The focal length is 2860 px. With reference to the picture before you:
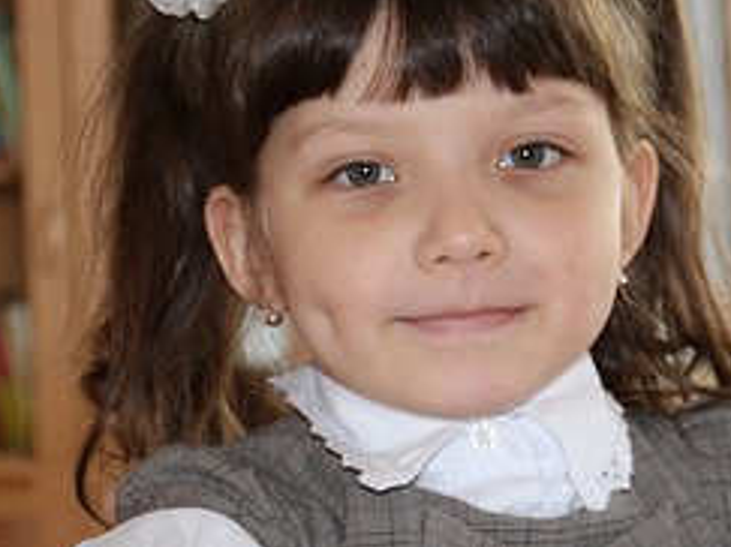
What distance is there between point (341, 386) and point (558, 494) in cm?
12

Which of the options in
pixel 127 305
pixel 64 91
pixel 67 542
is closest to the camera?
pixel 127 305

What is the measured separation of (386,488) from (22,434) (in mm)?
3192

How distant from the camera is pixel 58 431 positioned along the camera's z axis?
178 inches

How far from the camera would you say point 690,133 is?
1.61 metres

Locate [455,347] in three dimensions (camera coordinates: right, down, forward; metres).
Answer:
(0.04, 0.04, 1.38)

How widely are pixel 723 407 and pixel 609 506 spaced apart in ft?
0.40

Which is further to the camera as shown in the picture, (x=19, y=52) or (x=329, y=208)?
(x=19, y=52)

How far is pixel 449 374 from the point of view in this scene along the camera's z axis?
138 cm

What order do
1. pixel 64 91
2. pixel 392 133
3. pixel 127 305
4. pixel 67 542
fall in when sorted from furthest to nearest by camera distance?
pixel 64 91
pixel 67 542
pixel 127 305
pixel 392 133

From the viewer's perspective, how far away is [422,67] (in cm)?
136

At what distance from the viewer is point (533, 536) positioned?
1.41 m

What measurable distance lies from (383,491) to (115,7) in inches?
126

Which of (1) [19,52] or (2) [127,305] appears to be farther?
(1) [19,52]

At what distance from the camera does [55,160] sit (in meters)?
4.52

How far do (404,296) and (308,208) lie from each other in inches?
2.6

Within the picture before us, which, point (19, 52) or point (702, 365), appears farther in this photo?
point (19, 52)

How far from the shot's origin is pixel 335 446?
141 cm

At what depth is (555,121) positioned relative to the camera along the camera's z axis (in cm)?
139

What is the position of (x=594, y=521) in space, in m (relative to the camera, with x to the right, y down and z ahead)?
(0.11, 0.12, 1.43)

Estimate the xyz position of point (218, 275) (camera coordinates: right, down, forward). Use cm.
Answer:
(-8, 0, 159)

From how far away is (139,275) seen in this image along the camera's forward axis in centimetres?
160

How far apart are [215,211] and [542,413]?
218 mm
